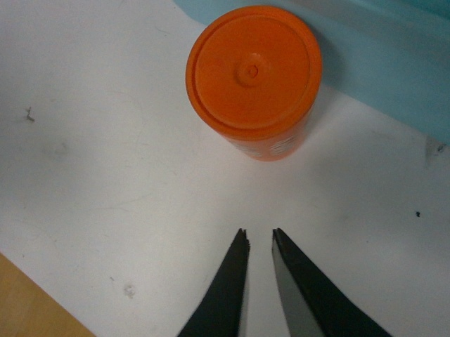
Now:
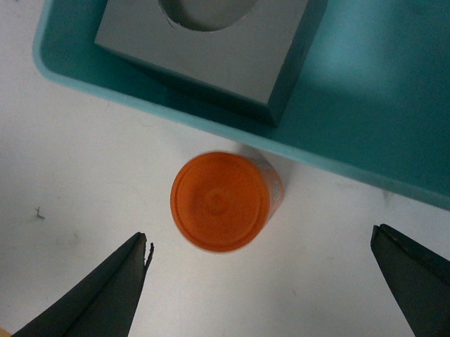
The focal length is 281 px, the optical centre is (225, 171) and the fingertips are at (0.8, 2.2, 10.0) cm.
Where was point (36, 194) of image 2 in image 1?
[30, 93]
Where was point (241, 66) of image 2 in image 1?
out of view
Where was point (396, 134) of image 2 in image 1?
out of view
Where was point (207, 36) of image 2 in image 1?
out of view
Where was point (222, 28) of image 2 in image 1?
out of view
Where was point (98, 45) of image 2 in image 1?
out of view
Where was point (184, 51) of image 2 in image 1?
out of view
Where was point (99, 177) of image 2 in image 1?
[99, 84]
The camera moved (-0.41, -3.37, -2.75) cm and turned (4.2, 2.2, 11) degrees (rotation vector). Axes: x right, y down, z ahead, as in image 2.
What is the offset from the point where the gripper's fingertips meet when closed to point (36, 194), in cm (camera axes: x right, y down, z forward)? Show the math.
Same point in image 1: (30, 93)
Lens distortion: small
Corrected for the turn = (30, 93) rotated by (-4.2, -2.2, -11) degrees = (7, 153)
Shift in y = 153 - 194 = -41 px
Pixels from centre = 153 - 171 = -18 px
Depth = (focal length * move down - pixels from centre * move ahead) / shift = (281 * (-3.37) - (-18) * (-2.75)) / (-41) = (-946.97 - 49.5) / (-41) = -996.47 / (-41) = 24.3 cm
Right of the camera: about -16.5 cm
Down from the camera: about 2.0 cm
Offset = (right, down, depth) - fingertips = (-16.5, 2.0, 24.3) - (0.8, 2.2, 10.0) = (-17.3, -0.2, 14.3) cm
Between the fingers? no
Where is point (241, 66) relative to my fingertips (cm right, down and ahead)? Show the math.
Same point in image 1: out of view, so can't triangulate
Depth by eye: about 11.8 cm
Right of the camera = (x - centre x) * depth / focal length = (241 - 225) * 11.8 / 281 = 0.7 cm
Down from the camera = (y - centre y) * depth / focal length = (66 - 171) * 11.8 / 281 = -4.4 cm
Offset = (right, down, depth) - fingertips = (0.7, -4.4, 11.8) - (0.8, 2.2, 10.0) = (-0.1, -6.6, 1.8) cm
Between the fingers? no
